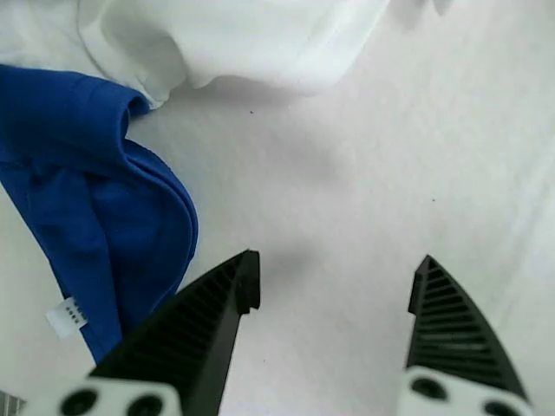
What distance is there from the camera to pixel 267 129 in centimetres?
15.8

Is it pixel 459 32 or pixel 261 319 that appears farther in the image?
pixel 261 319

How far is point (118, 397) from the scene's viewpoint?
72 mm

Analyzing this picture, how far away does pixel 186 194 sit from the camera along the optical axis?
0.150m

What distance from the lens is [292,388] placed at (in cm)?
18.7

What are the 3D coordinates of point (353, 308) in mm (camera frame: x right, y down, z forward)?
(33, 44, 171)

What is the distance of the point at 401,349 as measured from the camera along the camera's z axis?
0.564ft

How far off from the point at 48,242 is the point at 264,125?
104 millimetres

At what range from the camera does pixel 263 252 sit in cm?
17.2

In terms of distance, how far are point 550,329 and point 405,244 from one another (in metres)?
0.068

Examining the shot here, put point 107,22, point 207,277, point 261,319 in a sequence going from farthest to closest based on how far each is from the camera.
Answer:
point 261,319 → point 107,22 → point 207,277

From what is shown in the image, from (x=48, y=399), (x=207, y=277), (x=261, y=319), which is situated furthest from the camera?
(x=261, y=319)

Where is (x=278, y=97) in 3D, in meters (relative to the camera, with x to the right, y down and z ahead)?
(0.001, -0.044, 0.155)

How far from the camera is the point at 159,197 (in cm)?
16.1

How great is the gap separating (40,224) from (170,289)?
0.061 metres

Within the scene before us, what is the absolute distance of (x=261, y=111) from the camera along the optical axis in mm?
157

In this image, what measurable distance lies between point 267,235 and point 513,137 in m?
0.102

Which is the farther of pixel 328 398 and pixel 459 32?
pixel 328 398

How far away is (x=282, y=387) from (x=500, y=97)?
0.508 ft

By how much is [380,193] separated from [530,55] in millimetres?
70

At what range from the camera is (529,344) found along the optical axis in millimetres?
161

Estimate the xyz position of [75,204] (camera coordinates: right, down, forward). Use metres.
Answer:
(-0.086, -0.002, 0.167)

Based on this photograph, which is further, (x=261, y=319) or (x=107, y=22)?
(x=261, y=319)
